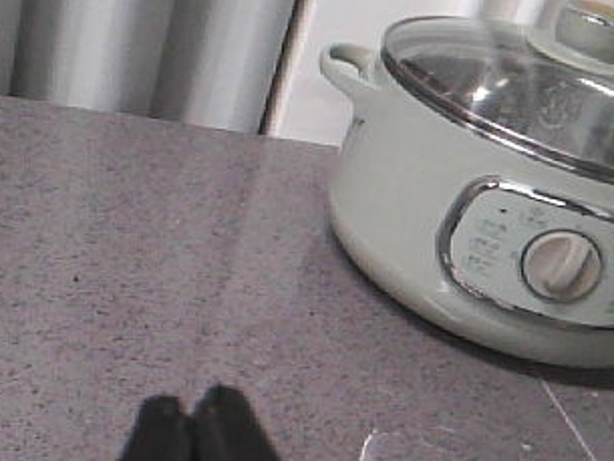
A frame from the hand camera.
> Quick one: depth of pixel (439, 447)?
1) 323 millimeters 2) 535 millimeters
2
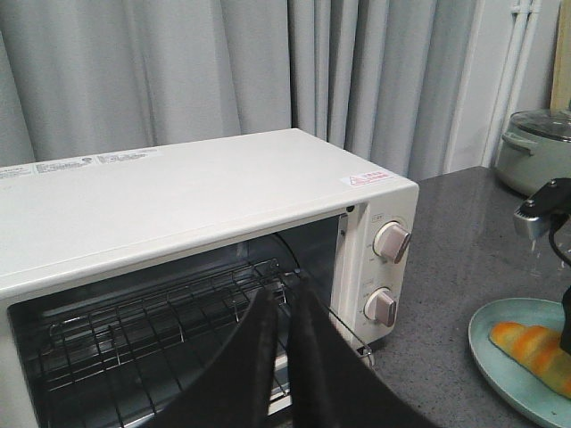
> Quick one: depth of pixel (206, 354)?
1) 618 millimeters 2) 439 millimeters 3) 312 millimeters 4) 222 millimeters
2
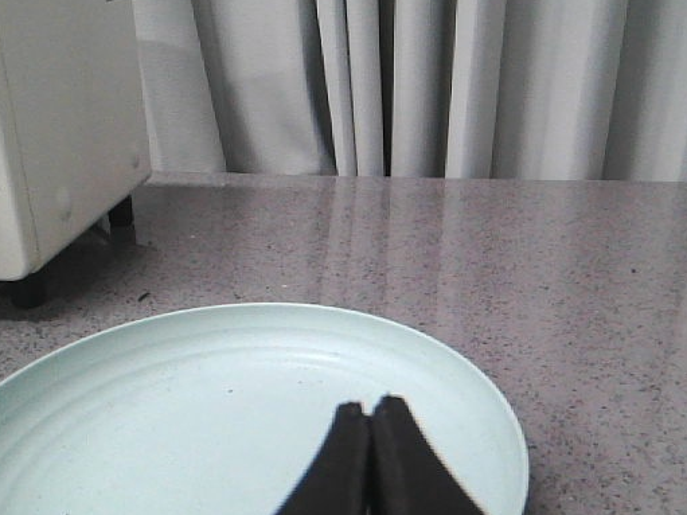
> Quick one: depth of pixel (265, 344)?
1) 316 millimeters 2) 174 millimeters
1
